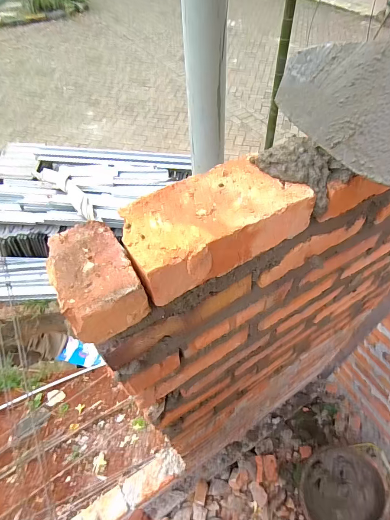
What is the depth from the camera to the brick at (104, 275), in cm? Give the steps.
Opposite edges: (67, 230), (119, 333)
Real size parallel to the image plane ≈ 8.5 cm
Size in pixels = √((119 - 67)² + (333 - 230)²) = 115 px
Focal length ≈ 310 px
Distance from the camera = focal length × real size / size in pixels = 310 × 8.5 / 115 = 22.9 cm
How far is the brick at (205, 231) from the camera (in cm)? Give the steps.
Opposite edges: (137, 274), (309, 186)
Real size parallel to the image plane ≈ 16.5 cm
Size in pixels = √((309 - 137)² + (274 - 186)²) = 193 px
Distance from the camera = focal length × real size / size in pixels = 310 × 16.5 / 193 = 26.5 cm
